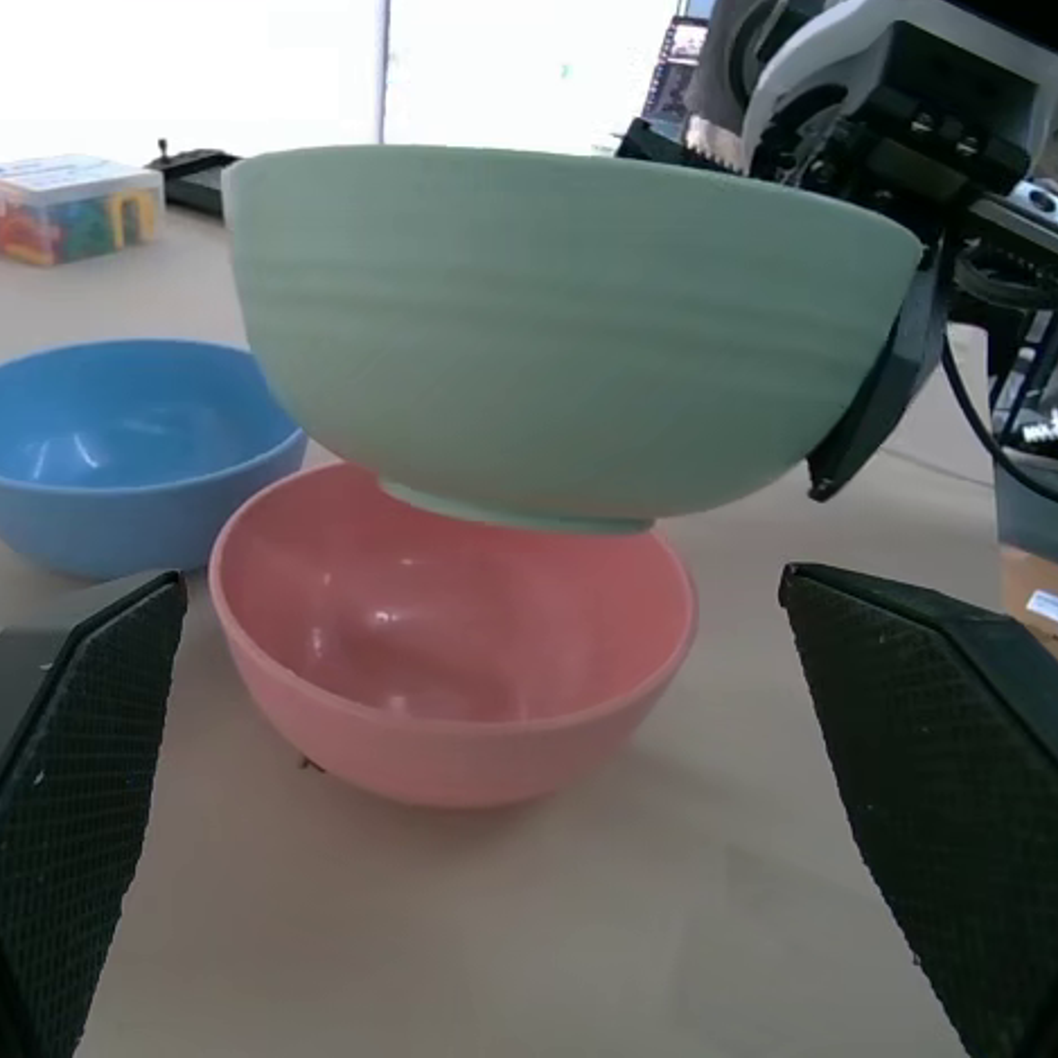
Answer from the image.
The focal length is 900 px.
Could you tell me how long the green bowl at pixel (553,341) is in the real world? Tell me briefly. 11.8 centimeters.
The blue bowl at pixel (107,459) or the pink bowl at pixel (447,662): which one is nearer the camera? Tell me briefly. The pink bowl, by the look of it.
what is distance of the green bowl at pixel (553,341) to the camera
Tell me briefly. I'd estimate 13.9 centimeters.
